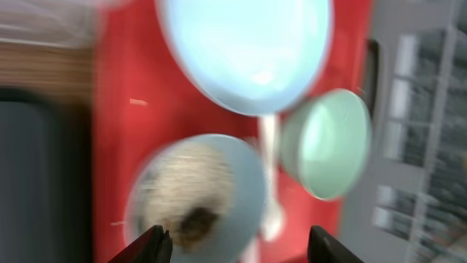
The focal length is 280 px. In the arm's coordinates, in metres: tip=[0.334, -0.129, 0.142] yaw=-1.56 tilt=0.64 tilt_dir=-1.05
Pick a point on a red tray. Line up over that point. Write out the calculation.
Red tray: at (154, 111)
Spot straight below the gripper: (135, 157)
Offset right in the image ≈ 0.016 m
Offset up in the image ≈ 0.036 m
Image right, in the arm's axes = (cos(yaw), sin(yaw)) = (cos(-1.56), sin(-1.56)) = (0.011, -1.000)
Image up, in the arm's axes = (-sin(yaw), cos(yaw)) = (1.000, 0.011)
Move = offset right · image right + offset up · image up = 0.016 · (0.011, -1.000) + 0.036 · (1.000, 0.011) = (0.036, -0.016) m
Goal = tip + move = (0.334, -0.129) + (0.036, -0.016) = (0.370, -0.145) m
Length of the move = √(0.036² + (-0.016)²) = 0.039 m
Lined up already (within 0.02 m)? 0.039 ≥ 0.02, so no
